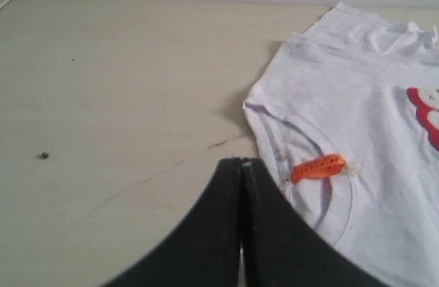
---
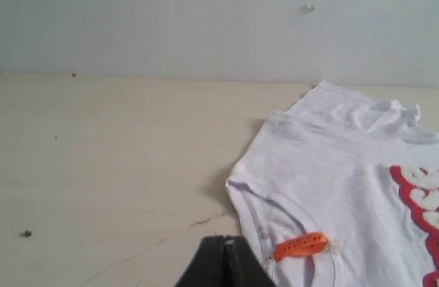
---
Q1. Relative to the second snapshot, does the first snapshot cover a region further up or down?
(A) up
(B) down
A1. B

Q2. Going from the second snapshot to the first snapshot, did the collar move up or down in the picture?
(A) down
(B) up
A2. B

